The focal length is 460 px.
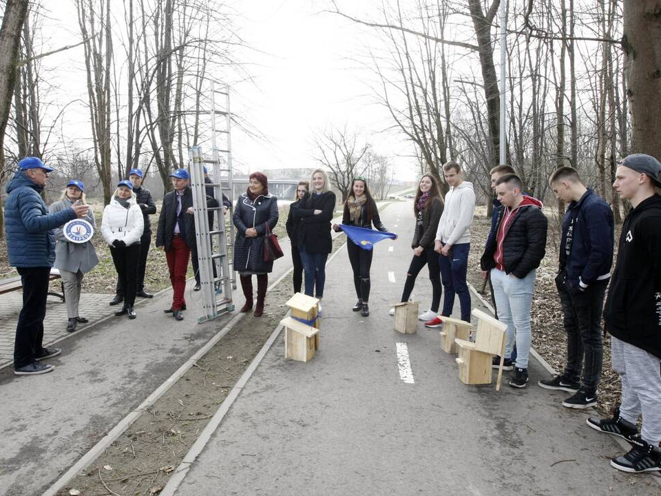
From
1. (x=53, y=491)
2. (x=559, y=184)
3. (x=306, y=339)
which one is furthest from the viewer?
(x=306, y=339)

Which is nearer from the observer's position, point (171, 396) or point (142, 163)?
point (171, 396)

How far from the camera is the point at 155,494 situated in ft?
9.96

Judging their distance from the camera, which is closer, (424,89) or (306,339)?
(306,339)

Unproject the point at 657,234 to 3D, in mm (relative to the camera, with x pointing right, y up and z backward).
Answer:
(2303, 94, -3230)

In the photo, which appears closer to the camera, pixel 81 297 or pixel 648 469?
pixel 648 469

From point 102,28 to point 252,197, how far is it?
1405 cm

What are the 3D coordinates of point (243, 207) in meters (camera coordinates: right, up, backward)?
(-1.37, 0.63, -7.12)

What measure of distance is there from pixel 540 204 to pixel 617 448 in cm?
242

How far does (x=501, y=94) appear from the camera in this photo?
1185 centimetres

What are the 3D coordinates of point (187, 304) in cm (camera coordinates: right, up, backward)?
(-259, -103, -822)

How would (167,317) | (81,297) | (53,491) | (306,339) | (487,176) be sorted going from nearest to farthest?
(53,491) < (306,339) < (167,317) < (81,297) < (487,176)

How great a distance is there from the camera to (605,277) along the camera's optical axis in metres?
4.18

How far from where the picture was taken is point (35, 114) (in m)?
17.7

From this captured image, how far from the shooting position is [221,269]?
24.9 ft

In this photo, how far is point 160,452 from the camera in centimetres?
354

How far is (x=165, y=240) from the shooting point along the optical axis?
24.3ft

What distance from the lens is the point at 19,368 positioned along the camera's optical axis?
507cm

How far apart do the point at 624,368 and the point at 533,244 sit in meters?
1.46

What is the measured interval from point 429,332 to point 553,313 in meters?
2.52

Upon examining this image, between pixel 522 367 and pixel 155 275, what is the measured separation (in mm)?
8955

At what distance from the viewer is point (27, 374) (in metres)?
5.06

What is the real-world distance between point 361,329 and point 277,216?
2.17 metres
